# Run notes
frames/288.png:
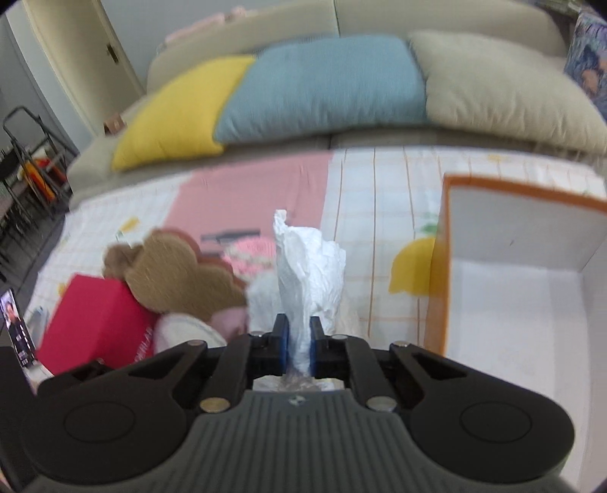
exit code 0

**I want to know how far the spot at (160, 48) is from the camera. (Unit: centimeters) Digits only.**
108.0

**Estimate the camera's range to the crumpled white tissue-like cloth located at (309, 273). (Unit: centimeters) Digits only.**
13.5

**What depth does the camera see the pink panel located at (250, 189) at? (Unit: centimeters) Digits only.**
45.7

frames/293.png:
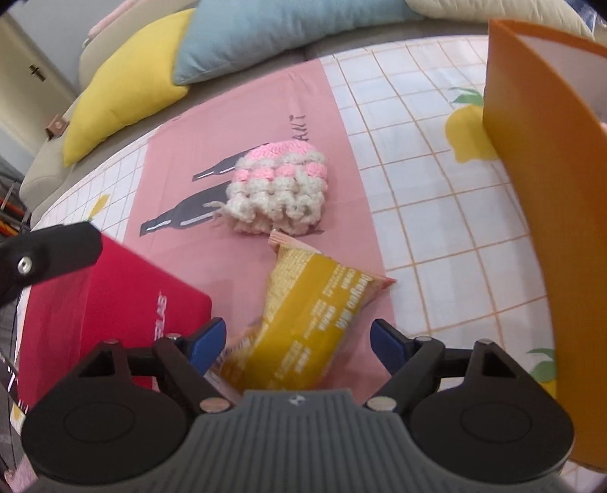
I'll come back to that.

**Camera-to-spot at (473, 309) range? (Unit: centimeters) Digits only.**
16.2

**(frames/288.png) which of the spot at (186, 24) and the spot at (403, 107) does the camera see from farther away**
spot at (186, 24)

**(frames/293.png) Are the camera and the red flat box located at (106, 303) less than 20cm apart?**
Yes

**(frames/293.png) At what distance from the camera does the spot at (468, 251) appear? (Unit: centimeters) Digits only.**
17.9

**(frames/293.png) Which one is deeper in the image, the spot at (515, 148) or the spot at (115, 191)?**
spot at (115, 191)

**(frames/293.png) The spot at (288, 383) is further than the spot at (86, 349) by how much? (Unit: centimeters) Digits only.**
3.6

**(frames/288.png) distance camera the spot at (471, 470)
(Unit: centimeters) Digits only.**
3.3

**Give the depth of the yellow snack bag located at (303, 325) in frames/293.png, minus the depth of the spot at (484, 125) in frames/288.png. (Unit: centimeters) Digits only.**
-21.5

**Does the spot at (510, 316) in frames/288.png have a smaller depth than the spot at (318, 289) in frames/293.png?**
No

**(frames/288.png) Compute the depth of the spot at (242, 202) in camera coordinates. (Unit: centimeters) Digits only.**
44.1

